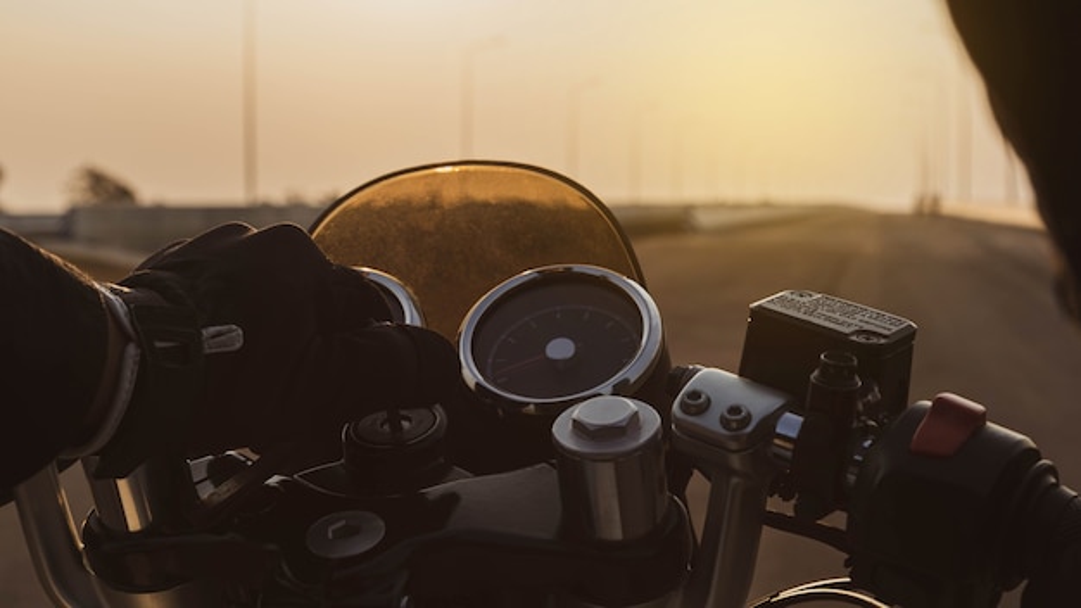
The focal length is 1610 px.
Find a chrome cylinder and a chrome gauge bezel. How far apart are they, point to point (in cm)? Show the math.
Chrome cylinder: at (612, 468), depth ≈ 70.6 cm
Chrome gauge bezel: at (539, 280), depth ≈ 96.6 cm
Difference in the image plane ≈ 9.2 cm
Depth difference = 96.6 - 70.6 = 26.0 cm
Straight-line distance = √(difference in the image plane² + depth difference²) = √(9.2² + 26.0²) = 27.6 cm
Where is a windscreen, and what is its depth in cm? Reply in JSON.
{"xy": [470, 230], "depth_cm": 105.4}
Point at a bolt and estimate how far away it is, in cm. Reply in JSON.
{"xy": [346, 534], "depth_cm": 72.1}
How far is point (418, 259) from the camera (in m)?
1.058
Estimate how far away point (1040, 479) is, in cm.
66.5
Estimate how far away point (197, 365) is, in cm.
67.3
